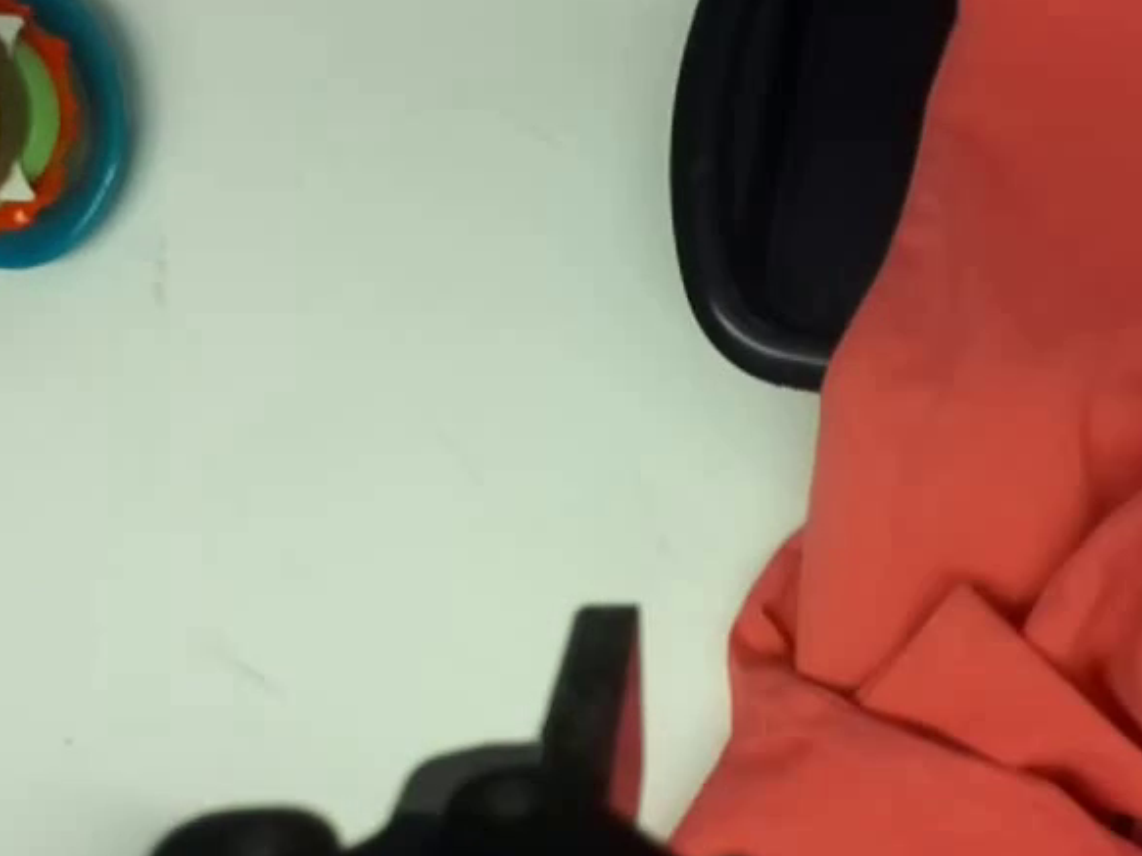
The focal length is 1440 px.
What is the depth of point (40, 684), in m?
0.497
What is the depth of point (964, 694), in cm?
37.4
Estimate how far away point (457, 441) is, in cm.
44.5
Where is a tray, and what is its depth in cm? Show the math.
Position in the image: (843, 126)
Edge pixels: (686, 43), (923, 106)
Size in the image = √((923 − 686)² + (106 − 43)²) = 245 px
Physical size ≈ 6.8 cm
Depth = focal length × physical size / size in the image = 1440 × 6.8 / 245 = 40.0 cm
